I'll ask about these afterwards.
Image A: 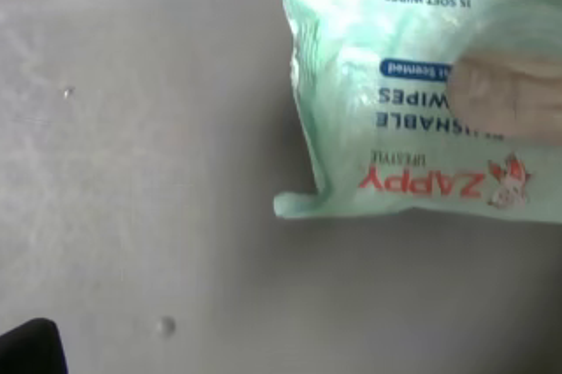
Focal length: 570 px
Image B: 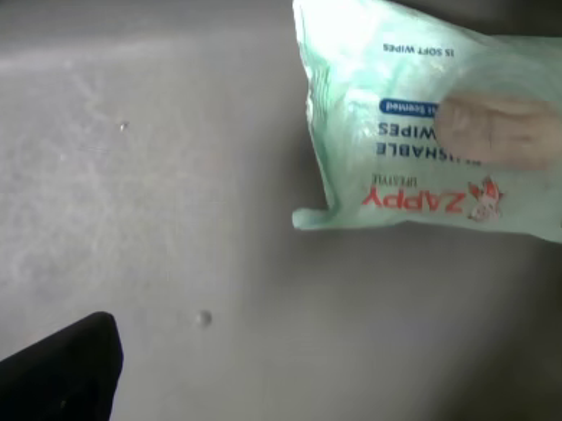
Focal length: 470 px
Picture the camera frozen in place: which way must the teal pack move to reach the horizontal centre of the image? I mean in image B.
Left.

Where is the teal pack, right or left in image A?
Right.

